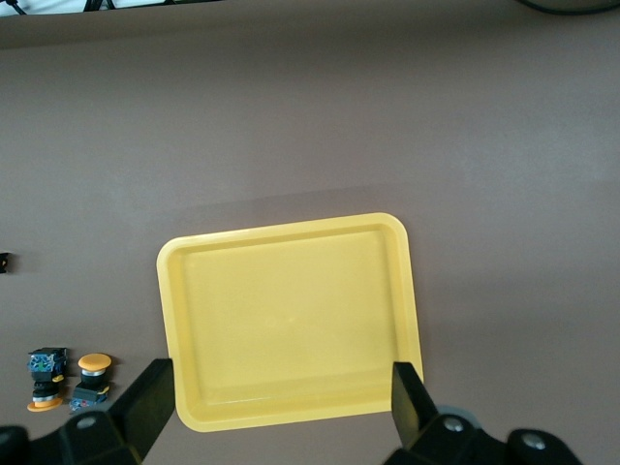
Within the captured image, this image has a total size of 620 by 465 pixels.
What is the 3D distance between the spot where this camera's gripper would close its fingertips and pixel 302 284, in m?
0.355

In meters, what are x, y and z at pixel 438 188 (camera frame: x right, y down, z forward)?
(0.173, -0.063, 0.515)

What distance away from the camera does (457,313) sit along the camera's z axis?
51.8cm

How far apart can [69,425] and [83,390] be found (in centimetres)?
50.2

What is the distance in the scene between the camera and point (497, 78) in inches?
20.10

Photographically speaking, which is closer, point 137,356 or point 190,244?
point 190,244

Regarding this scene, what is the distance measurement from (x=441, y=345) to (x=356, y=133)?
0.316 meters

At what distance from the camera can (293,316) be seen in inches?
20.48

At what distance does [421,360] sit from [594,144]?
0.381 meters

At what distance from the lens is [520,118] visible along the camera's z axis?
511mm

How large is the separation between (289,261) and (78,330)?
31.5cm

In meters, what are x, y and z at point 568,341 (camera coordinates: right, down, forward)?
(0.356, 0.150, 0.517)

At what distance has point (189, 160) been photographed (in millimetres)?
518

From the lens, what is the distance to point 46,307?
1.726 ft

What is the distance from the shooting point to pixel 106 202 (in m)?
0.521

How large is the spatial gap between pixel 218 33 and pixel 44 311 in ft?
1.513

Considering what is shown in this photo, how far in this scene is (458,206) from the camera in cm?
51.5

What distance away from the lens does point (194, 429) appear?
1.642 ft

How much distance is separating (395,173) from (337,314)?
209mm

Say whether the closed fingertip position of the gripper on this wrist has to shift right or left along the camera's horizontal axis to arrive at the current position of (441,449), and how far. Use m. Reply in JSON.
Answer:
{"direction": "right", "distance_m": 0.043}

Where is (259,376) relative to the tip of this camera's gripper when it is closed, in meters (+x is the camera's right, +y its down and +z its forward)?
(-0.064, 0.140, 0.360)

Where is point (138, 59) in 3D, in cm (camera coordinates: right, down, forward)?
(-24.2, -24.2, 51.6)

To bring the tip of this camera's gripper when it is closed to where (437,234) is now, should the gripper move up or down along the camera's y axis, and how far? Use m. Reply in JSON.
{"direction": "up", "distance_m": 0.058}
